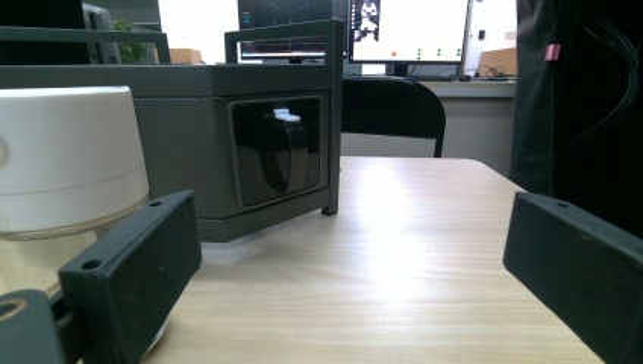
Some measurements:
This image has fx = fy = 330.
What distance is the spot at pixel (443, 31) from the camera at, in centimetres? That's 168.9 cm.
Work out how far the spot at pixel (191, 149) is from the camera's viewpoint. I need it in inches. The spot at pixel (191, 149) sits about 7.6 in away.
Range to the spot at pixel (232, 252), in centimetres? About 22.2 cm from the camera.
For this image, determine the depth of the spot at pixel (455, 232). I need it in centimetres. Depth: 24.9 cm.
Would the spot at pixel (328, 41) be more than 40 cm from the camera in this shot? Nope
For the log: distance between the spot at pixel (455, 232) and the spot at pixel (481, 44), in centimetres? Approximately 400.1 cm.
